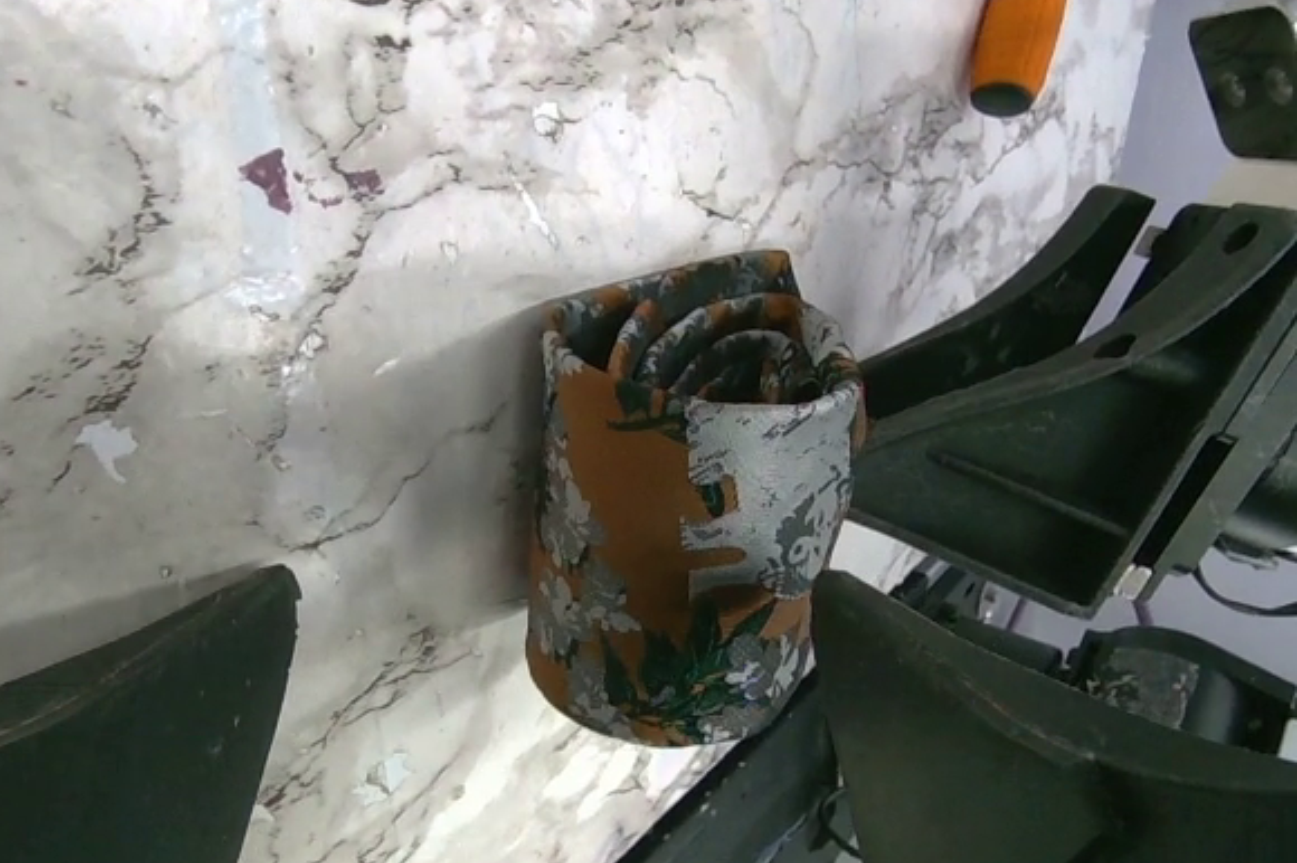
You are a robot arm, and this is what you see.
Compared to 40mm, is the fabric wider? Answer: yes
